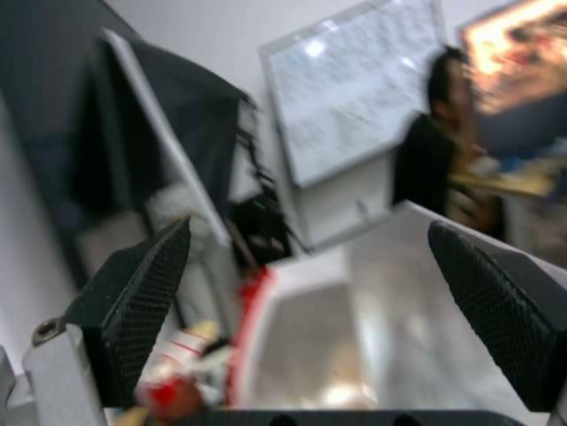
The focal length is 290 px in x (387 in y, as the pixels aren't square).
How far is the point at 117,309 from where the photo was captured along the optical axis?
2.87 inches

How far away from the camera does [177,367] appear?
2.084ft

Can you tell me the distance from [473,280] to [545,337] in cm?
2.5

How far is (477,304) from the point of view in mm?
90

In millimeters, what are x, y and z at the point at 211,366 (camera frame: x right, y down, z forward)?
(-158, 247, 612)

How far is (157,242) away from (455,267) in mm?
105

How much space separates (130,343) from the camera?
2.99 inches

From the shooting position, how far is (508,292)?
76mm

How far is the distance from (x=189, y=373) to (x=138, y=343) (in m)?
0.60

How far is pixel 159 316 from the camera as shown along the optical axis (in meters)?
0.09

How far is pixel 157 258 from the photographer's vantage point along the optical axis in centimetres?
9.2

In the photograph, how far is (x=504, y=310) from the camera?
0.08 meters

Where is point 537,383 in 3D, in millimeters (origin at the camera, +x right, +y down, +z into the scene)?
(61, 31, 69)

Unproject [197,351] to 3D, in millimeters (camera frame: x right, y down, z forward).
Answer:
(-201, 239, 656)

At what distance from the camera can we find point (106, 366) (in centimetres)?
6.9

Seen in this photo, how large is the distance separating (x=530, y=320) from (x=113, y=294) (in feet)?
0.34
